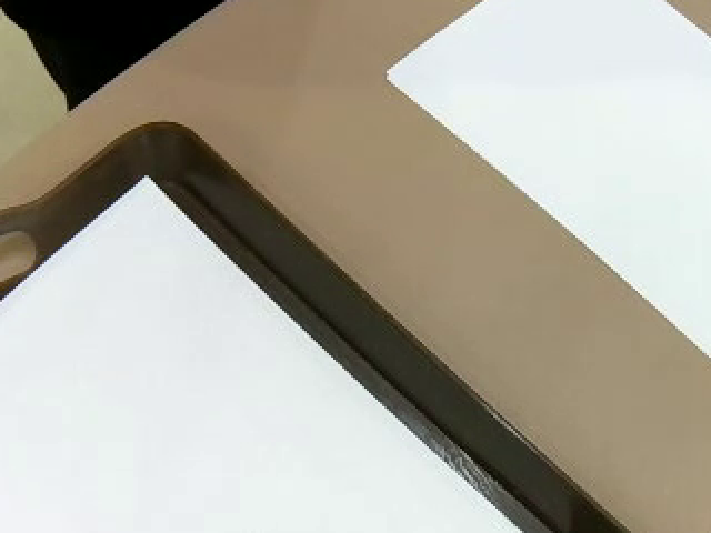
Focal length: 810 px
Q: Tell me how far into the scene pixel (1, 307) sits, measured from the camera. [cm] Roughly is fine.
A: 40 cm
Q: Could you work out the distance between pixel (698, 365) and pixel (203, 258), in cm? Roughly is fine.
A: 28 cm
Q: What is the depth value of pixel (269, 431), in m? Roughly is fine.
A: 0.39 m
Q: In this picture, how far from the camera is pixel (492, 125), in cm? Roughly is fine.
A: 48 cm
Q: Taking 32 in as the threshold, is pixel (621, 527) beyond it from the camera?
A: nope
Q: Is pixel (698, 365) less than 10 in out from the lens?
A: nope
